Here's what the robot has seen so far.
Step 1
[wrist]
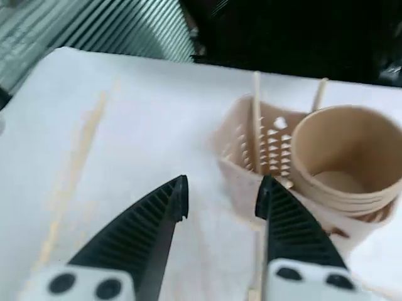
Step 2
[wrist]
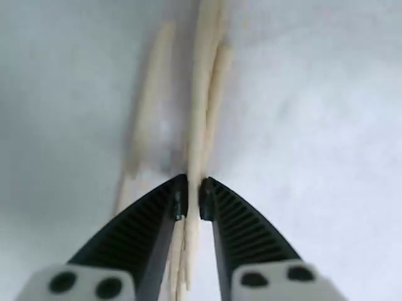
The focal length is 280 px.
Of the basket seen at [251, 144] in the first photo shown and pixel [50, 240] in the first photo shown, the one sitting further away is pixel [50, 240] in the first photo shown.
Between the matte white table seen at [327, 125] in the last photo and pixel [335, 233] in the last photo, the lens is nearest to the matte white table seen at [327, 125] in the last photo.
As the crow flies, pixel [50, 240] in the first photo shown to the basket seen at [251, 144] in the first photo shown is 33.2 cm.
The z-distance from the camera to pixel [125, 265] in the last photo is 8.4 cm.
